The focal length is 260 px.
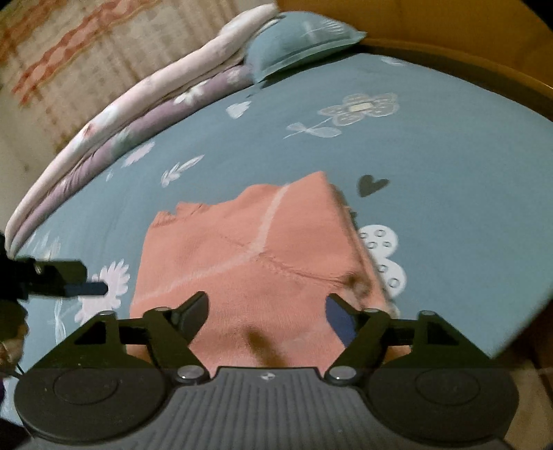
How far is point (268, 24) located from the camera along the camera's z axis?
2.383ft

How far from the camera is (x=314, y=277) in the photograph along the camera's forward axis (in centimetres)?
18.6

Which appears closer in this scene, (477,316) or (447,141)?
(477,316)

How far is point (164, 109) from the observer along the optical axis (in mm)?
840

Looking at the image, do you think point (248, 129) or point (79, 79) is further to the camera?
point (79, 79)

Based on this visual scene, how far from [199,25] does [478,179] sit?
2550 millimetres

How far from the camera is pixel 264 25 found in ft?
2.397

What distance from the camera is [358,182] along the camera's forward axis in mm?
303

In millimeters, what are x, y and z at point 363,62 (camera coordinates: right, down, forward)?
(297, -553, 632)

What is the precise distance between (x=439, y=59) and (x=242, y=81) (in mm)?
678

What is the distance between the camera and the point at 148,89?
2.570 ft

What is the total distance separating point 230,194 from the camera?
39.0cm

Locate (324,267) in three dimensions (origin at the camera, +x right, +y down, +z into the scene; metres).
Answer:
(0.041, 0.021, 0.188)

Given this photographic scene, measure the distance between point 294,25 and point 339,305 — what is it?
0.970 m

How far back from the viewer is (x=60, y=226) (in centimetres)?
71.6

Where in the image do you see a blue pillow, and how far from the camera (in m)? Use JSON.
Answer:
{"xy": [300, 41], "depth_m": 0.677}

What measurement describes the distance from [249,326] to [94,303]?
0.329 m

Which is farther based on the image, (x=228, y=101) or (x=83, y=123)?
(x=83, y=123)
